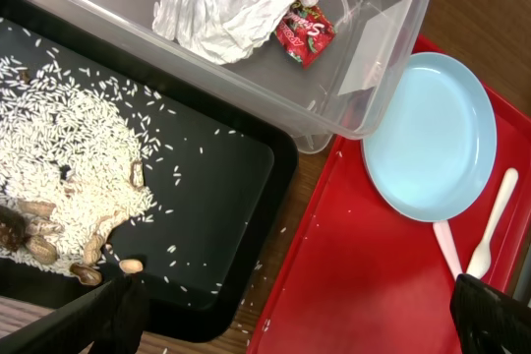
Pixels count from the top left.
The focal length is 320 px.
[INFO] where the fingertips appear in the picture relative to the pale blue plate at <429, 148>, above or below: Below
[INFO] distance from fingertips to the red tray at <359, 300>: 10.9 inches
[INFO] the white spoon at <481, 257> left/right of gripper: Right
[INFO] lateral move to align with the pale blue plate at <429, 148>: 5.9 inches right
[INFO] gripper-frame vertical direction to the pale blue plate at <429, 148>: Down
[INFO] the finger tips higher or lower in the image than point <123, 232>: Lower
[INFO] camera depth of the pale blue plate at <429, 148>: 14.5 inches
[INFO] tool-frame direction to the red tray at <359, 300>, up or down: Down
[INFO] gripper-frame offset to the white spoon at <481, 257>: 8.9 inches right; 7.5 inches down; 9.5 inches forward
